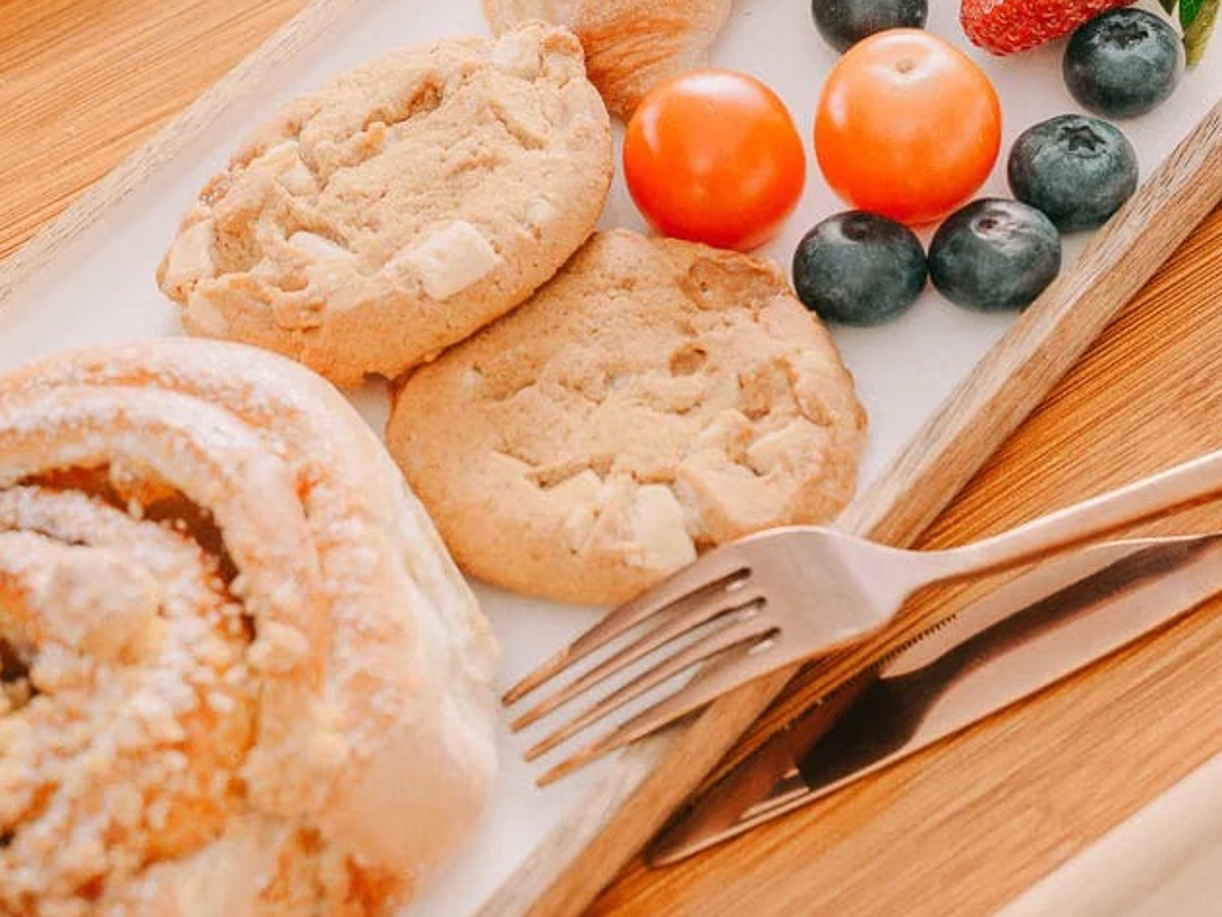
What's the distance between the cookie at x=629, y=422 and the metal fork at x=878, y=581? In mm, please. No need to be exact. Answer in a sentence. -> In the real scene, the cookie at x=629, y=422 and the metal fork at x=878, y=581 are separated by 46 mm, point to point.
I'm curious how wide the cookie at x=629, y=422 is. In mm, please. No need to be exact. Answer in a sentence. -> The real-world width of the cookie at x=629, y=422 is close to 66 mm.
